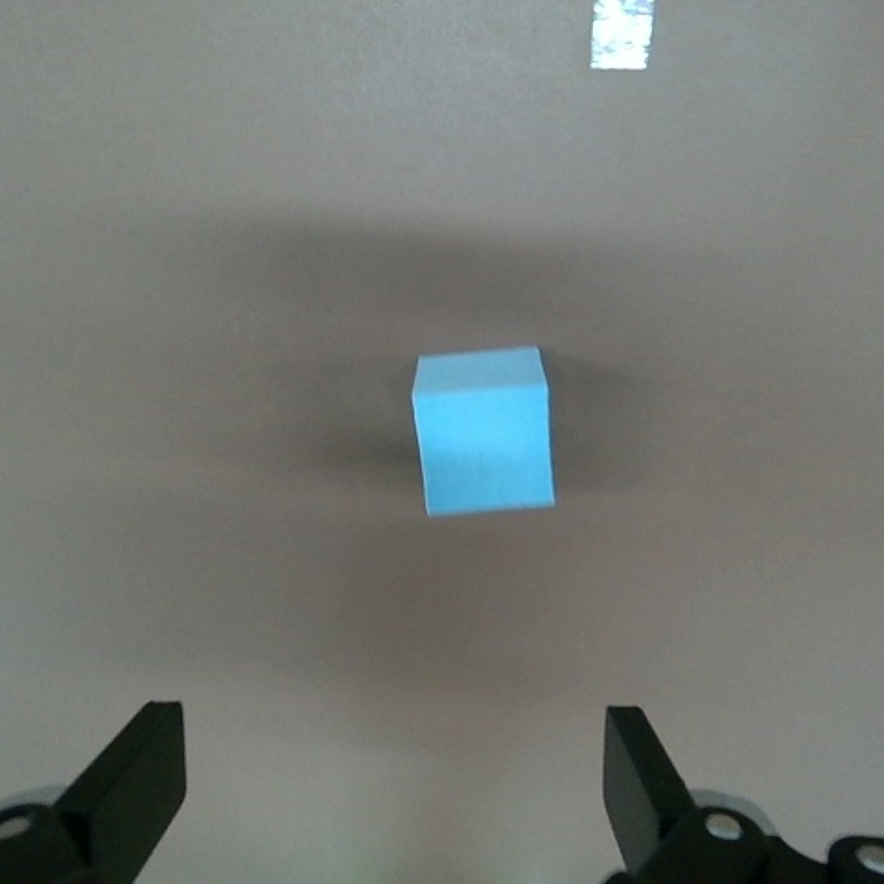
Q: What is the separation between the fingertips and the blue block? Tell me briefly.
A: It's 174 millimeters.
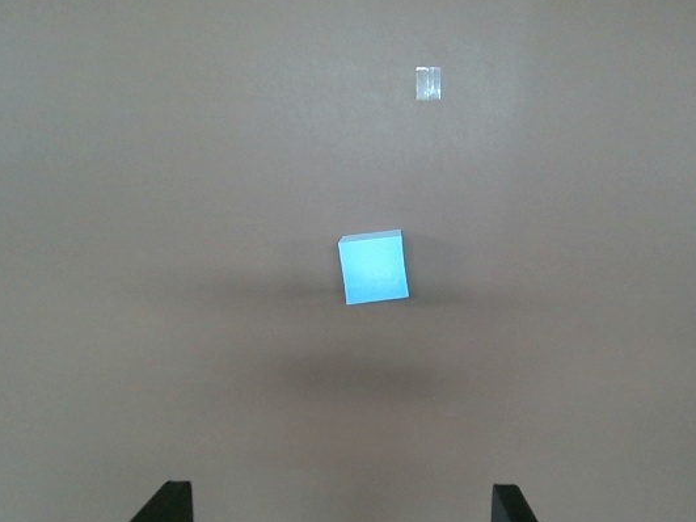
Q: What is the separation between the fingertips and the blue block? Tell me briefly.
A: It's 333 millimeters.
